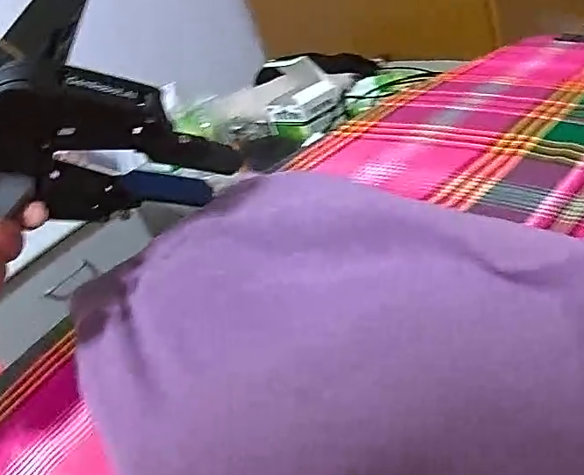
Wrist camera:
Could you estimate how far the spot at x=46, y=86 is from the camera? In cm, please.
It's 21.5 centimeters away.
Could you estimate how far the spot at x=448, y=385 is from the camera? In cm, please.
It's 16.9 centimeters away.
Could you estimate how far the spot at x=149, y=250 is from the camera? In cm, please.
It's 31.0 centimeters away.
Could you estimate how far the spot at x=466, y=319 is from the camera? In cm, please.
It's 19.0 centimeters away.
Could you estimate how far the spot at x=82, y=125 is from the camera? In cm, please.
It's 23.5 centimeters away.
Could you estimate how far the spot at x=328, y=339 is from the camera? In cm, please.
It's 20.9 centimeters away.
